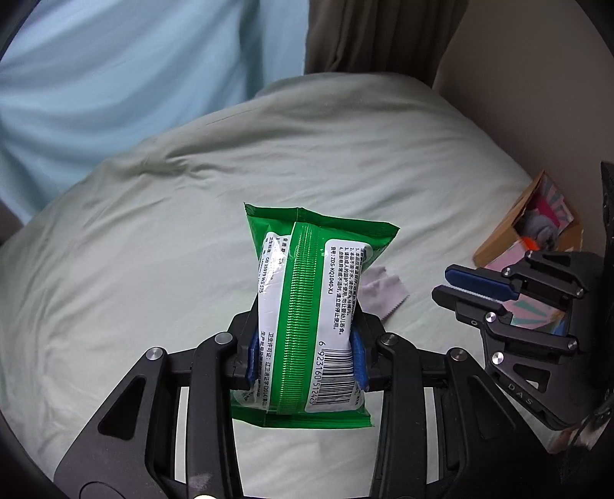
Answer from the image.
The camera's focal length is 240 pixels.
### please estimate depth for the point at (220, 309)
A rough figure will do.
Approximately 255 millimeters

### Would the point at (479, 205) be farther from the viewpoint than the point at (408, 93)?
No

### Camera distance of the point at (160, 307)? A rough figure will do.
Approximately 246 millimeters

